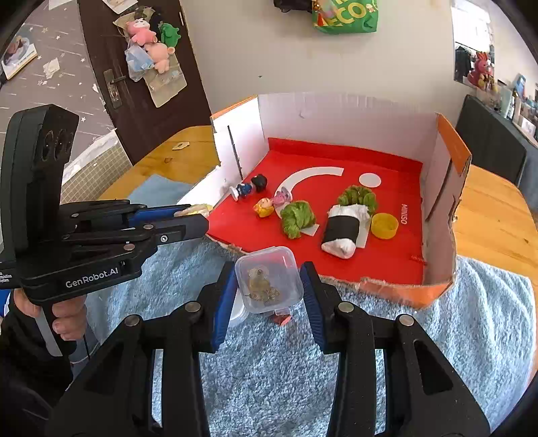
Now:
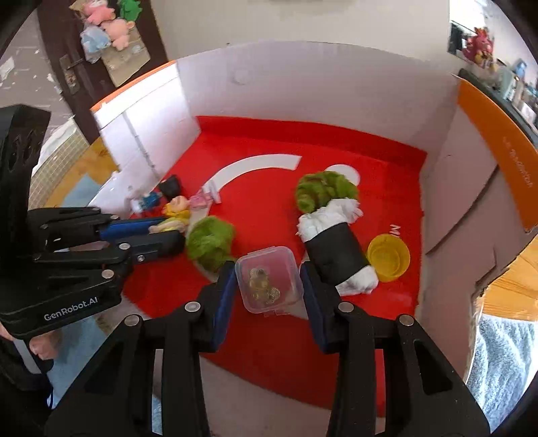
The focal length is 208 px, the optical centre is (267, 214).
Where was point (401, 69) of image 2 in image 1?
[403, 111]
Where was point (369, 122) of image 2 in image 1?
[385, 145]
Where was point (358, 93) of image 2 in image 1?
[379, 128]
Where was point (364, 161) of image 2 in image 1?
[384, 171]
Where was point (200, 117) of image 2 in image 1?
[271, 139]
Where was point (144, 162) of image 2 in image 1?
[235, 164]
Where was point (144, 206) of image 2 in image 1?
[240, 193]
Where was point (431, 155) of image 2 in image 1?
[425, 164]
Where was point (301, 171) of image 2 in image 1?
[344, 177]
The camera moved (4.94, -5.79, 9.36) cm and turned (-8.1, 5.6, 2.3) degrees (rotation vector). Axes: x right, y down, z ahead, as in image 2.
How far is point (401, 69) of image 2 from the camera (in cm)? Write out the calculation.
In image 1: (403, 111)
Lens distortion: too large to triangulate
Depth by eye ≈ 10.3 cm
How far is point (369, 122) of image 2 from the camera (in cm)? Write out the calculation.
In image 1: (385, 145)
Lens distortion: too large to triangulate
Depth by eye ≈ 15.3 cm
